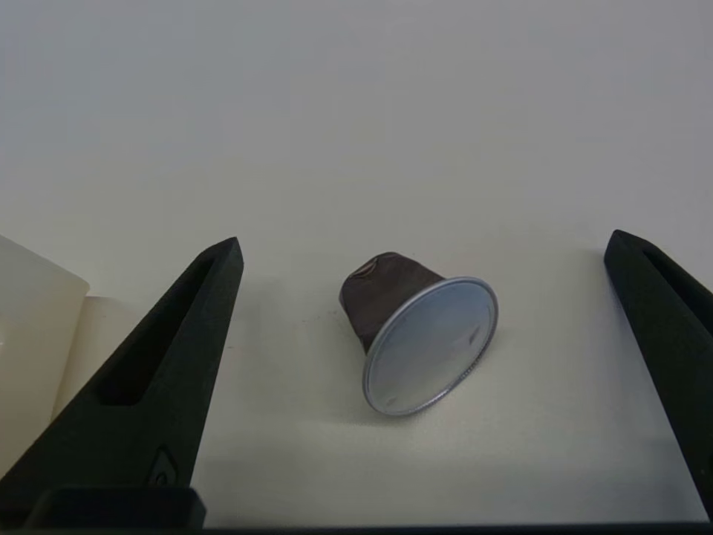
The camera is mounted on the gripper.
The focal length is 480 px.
The real-world distance between the spot at pixel column 174, row 417 and the coffee capsule at column 415, row 335 is approximately 0.048 meters.
The coffee capsule at column 415, row 335 has a depth from the camera of 0.101 meters.
The real-world distance between the spot at pixel column 564, row 426 and the spot at pixel column 191, row 331 is approximately 0.086 meters.
Comparing how far the spot at pixel column 535, row 218 and the spot at pixel column 564, row 426 are from the camera, the nearer is the spot at pixel column 564, row 426.
